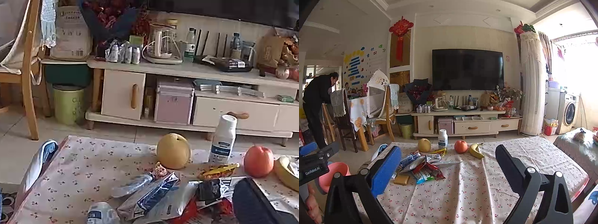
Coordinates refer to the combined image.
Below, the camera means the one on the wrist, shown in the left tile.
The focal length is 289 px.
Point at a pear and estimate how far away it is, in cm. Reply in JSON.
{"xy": [174, 150], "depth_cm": 63.1}
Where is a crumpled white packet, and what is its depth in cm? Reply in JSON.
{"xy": [103, 219], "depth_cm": 45.8}
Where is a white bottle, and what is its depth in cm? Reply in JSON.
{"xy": [223, 139], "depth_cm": 61.1}
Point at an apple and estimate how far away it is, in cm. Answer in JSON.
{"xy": [258, 160], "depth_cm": 60.5}
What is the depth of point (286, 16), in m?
1.64
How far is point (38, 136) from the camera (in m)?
1.66
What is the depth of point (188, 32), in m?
1.77
